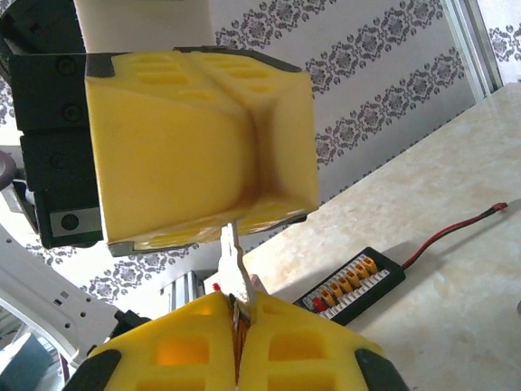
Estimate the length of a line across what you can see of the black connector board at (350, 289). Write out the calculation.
Real span ≈ 6.5 cm
Endpoints: (336, 270), (366, 309)
Span in the image = √((366 − 336)² + (309 − 270)²) = 49 px
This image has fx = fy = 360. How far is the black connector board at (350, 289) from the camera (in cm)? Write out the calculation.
Depth = focal length × real span ÷ span in the image = 360 × 6.5 ÷ 49 = 47.8 cm
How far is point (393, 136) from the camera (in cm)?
74.6
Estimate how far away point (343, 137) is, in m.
0.731
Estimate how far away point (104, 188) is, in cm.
6.9
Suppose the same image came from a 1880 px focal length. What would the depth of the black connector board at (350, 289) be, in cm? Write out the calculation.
Depth = focal length × real span ÷ span in the image = 1880 × 6.5 ÷ 49 = 249.4 cm
